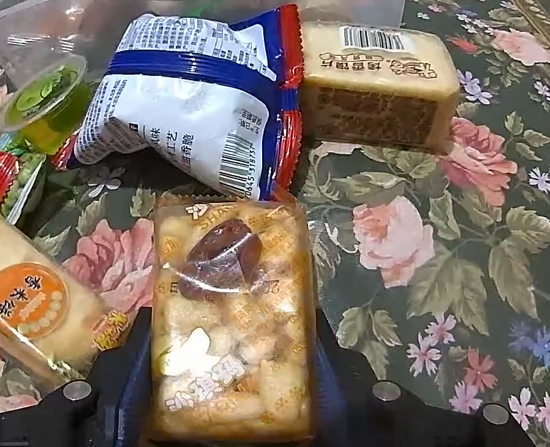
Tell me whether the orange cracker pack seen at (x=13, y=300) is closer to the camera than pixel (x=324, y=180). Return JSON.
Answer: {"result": true}
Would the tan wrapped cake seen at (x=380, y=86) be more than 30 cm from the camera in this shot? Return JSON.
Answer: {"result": false}
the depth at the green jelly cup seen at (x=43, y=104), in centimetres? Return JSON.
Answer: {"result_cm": 15.3}
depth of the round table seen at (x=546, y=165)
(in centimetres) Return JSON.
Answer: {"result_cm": 15.7}
